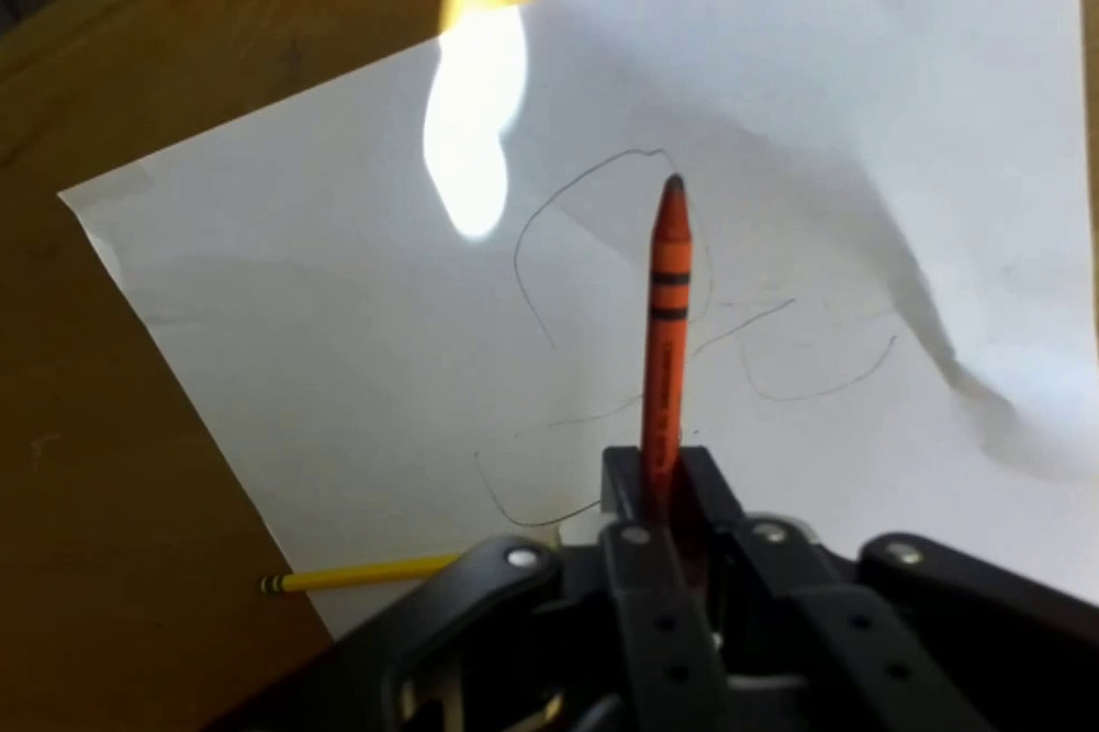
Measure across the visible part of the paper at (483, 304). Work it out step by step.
True span ≈ 29.0 cm
Endpoints: (130, 304), (1092, 304)
Apparent span = 1092 - 130 = 962 px
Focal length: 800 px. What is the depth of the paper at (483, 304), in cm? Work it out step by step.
Distance = focal length * true span / apparent span = 800 * 29.0 / 962 = 24.1 cm
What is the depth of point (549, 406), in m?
0.25
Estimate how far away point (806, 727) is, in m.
0.09
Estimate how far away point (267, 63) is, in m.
0.23
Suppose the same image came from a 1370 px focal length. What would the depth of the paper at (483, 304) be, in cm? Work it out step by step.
Distance = focal length * true span / apparent span = 1370 * 29.0 / 962 = 41.3 cm
